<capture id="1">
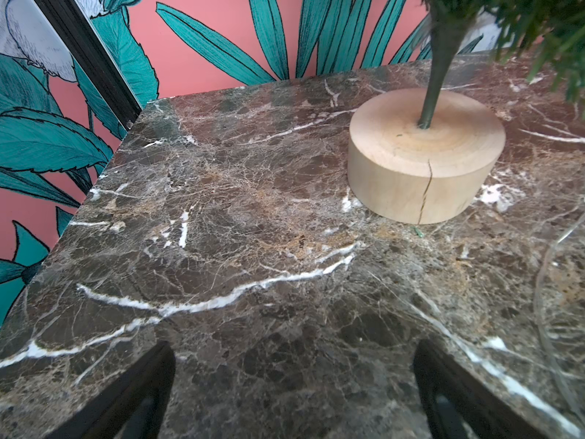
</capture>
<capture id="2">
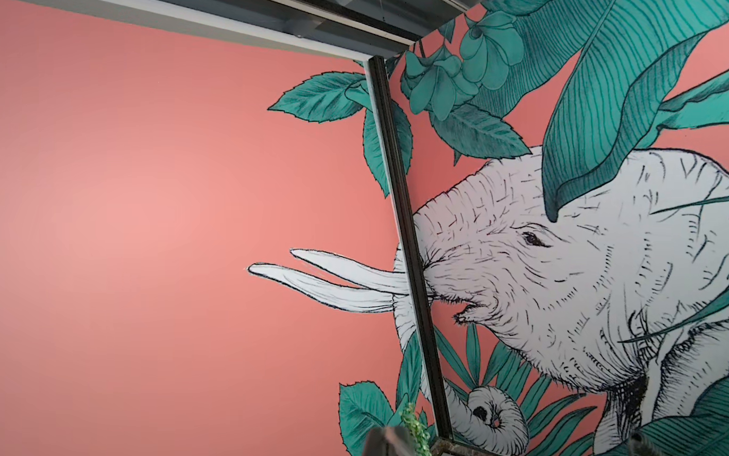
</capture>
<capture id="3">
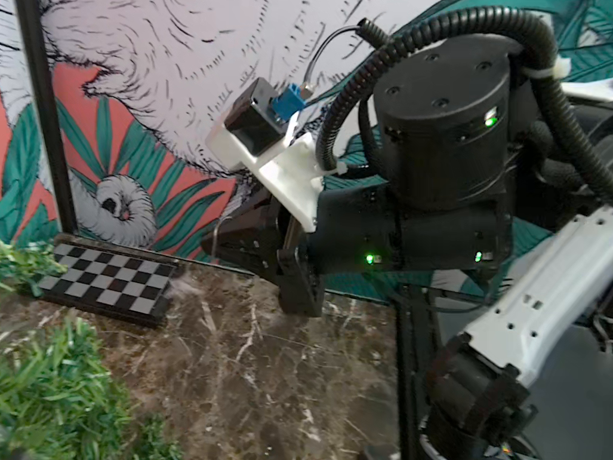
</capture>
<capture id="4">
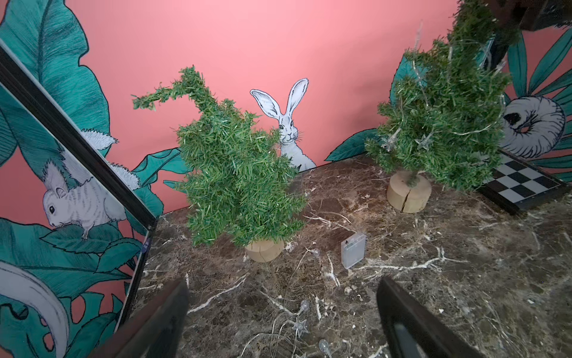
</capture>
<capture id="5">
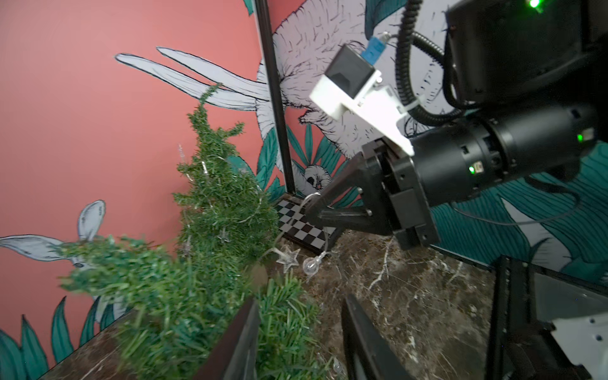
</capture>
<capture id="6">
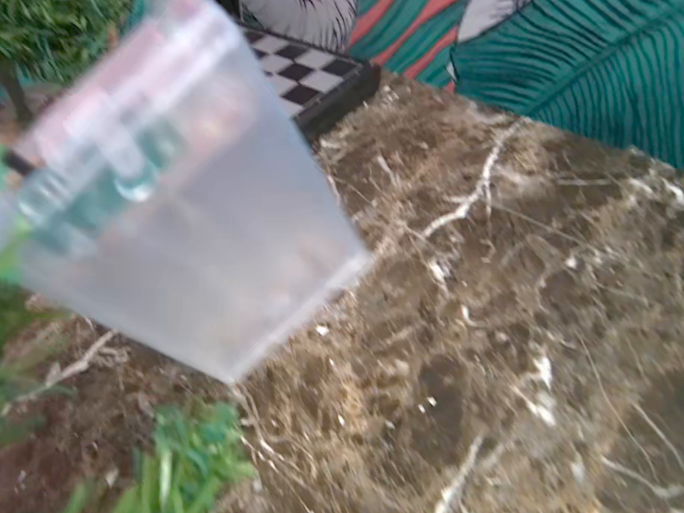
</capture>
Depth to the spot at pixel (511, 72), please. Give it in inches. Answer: It's 22.8 inches away.
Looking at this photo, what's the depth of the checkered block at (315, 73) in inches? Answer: That's 20.4 inches.
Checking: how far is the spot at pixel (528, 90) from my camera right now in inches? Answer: About 22.7 inches.
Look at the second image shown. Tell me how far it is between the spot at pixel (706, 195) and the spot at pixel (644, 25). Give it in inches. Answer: About 10.6 inches apart.
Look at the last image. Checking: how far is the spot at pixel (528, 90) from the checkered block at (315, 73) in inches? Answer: ~9.2 inches
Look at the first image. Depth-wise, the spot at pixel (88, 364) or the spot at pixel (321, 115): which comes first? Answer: The nearer one is the spot at pixel (88, 364).
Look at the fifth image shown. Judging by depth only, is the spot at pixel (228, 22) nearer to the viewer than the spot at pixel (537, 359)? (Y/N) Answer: N
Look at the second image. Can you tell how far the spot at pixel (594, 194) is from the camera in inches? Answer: 25.1 inches from the camera.
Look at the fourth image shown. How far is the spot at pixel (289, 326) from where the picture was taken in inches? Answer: It's about 15.4 inches away.
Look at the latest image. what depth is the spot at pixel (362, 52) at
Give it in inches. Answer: Approximately 26.9 inches.
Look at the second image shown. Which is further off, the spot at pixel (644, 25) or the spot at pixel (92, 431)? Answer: It would be the spot at pixel (644, 25).
